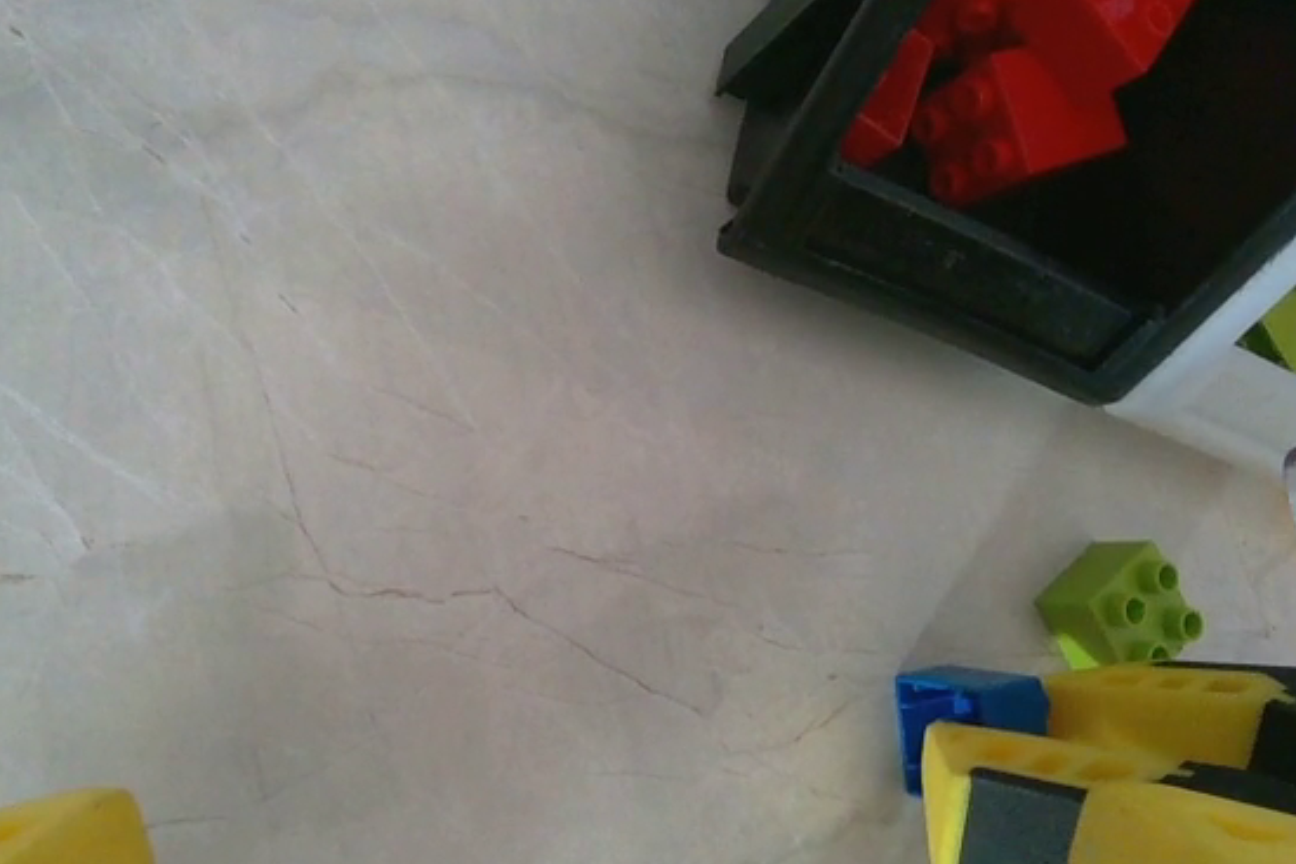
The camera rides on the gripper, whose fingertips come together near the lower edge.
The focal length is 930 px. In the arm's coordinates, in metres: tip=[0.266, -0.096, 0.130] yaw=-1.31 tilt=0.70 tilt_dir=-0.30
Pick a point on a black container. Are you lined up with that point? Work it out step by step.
Black container: at (1078, 276)
Going straight down, the gripper lands at: (388, 715)
Gap right in the picture ≈ 0.153 m
Gap up in the picture ≈ 0.100 m
Picture right, in the arm's axes = (cos(yaw), sin(yaw)) = (cos(-1.31), sin(-1.31)) = (0.258, -0.966)
Picture up, in the arm's axes = (-sin(yaw), cos(yaw)) = (0.966, 0.258)
Move = gap right * picture right + gap up * picture up = 0.153 * (0.258, -0.966) + 0.100 * (0.966, 0.258) = (0.136, -0.122) m
New position = tip + move = (0.266, -0.096) + (0.136, -0.122) = (0.402, -0.218) m
Distance to move = sqrt(0.136^2 + (-0.122)^2) = 0.183 m
Lined up (within 0.02 m)? 0.183 >= 0.02, so no
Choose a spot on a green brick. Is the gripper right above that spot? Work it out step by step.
Green brick: at (1115, 610)
Going straight down, the gripper lands at: (388, 715)
Gap right in the picture ≈ 0.187 m
Gap up in the picture ≈ 0.019 m
Picture right, in the arm's axes = (cos(yaw), sin(yaw)) = (cos(-1.31), sin(-1.31)) = (0.258, -0.966)
Picture up, in the arm's axes = (-sin(yaw), cos(yaw)) = (0.966, 0.258)
Move = gap right * picture right + gap up * picture up = 0.187 * (0.258, -0.966) + 0.019 * (0.966, 0.258) = (0.067, -0.176) m
New position = tip + move = (0.266, -0.096) + (0.067, -0.176) = (0.333, -0.272) m
Distance to move = sqrt(0.067^2 + (-0.176)^2) = 0.188 m
Lined up (within 0.02 m)? 0.188 >= 0.02, so no
